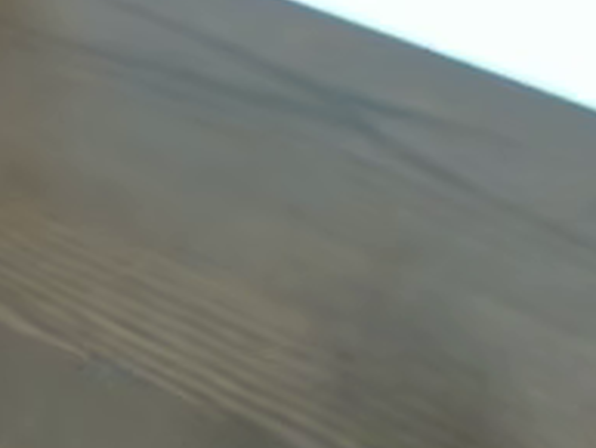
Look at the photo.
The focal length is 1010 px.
> Give me the depth of the point at [307, 106].
67.3 cm.
> Any idea how far the point at [455, 329] is from the point at [307, 106]?
About 20.2 cm, straight-line.
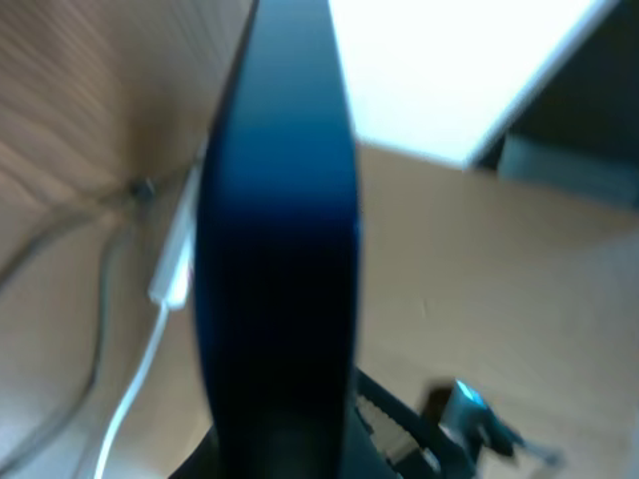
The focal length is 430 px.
> Give me the depth of the point at [485, 431].
29.9 cm.
> Any idea how far the point at [135, 85] is from the point at [514, 410]?
About 83.2 cm, straight-line.
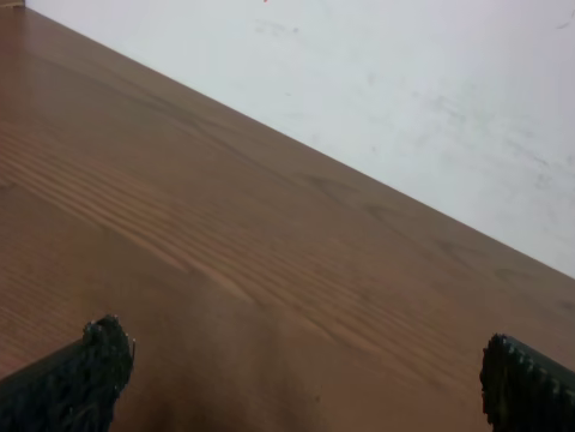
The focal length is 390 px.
> Give me the depth of the point at [110, 222].
32.9 cm.
> Any idea how far the point at [161, 324] is from the point at [301, 211]?
About 22.4 cm, straight-line.
